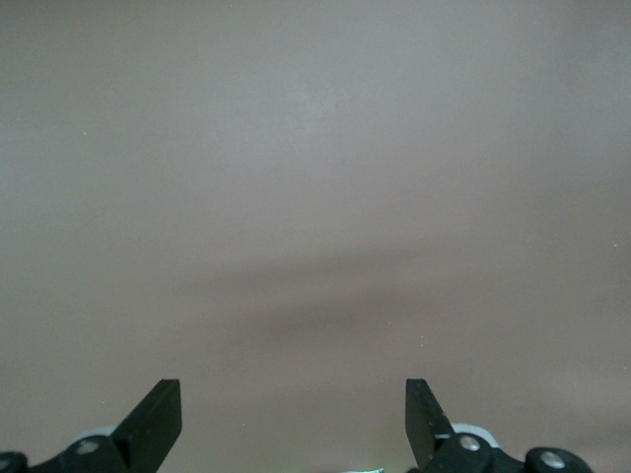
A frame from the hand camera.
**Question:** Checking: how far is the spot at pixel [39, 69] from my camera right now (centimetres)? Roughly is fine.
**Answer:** 55 centimetres

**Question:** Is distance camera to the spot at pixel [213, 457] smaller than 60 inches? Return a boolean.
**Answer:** True

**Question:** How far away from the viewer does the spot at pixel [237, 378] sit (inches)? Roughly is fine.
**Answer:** 25 inches

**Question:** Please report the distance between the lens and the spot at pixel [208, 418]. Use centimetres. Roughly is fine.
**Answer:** 66 centimetres

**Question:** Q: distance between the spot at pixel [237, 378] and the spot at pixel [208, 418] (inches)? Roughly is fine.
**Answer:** 4 inches

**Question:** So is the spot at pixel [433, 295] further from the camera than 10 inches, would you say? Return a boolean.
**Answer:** True

